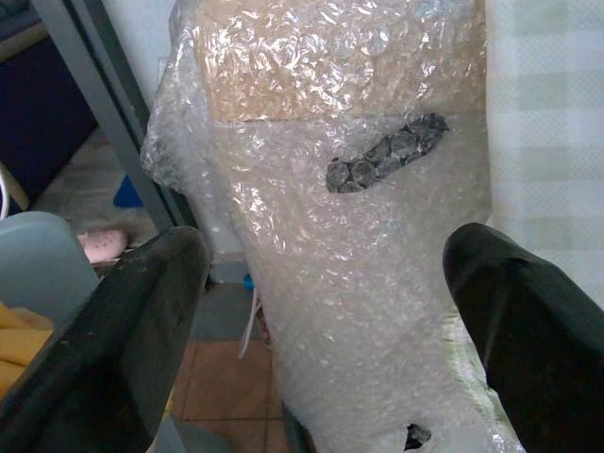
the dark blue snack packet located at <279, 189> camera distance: can't see any dark blue snack packet
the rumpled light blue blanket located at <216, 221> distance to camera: no rumpled light blue blanket in this image
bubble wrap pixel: <349, 236>
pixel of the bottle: no bottle visible
